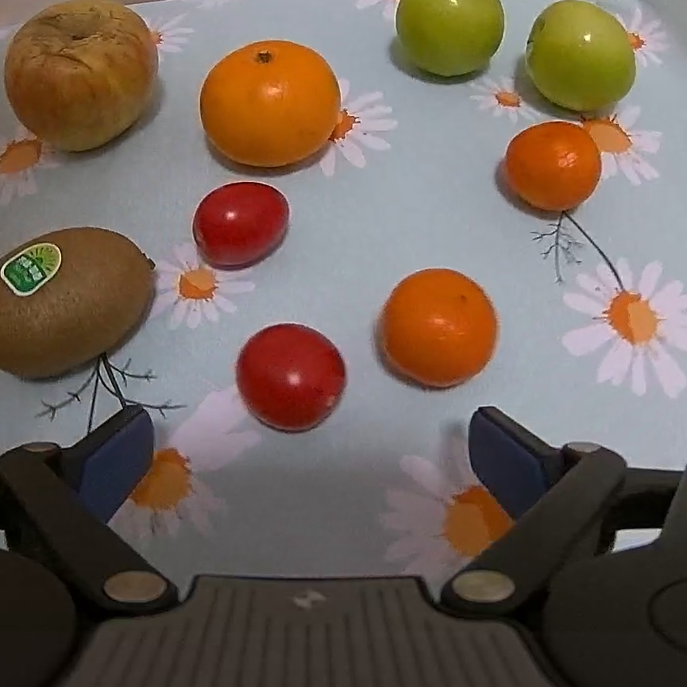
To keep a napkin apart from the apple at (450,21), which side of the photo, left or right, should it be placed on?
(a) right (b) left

b

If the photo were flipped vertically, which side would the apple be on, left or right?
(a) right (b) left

a

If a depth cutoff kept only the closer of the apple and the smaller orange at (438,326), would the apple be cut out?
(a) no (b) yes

b

